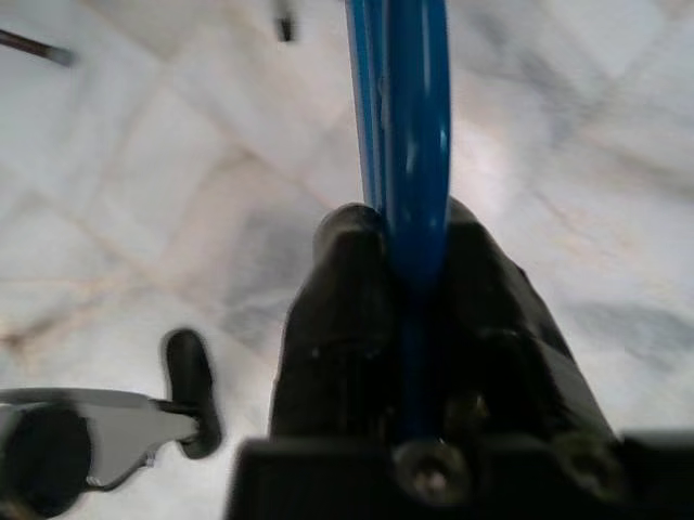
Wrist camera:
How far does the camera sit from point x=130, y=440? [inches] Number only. 16.5
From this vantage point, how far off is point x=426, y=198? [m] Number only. 0.064
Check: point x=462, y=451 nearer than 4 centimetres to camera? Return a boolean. false
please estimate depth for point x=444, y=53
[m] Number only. 0.062
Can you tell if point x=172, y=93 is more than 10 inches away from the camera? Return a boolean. true
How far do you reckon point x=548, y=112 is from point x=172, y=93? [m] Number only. 0.582
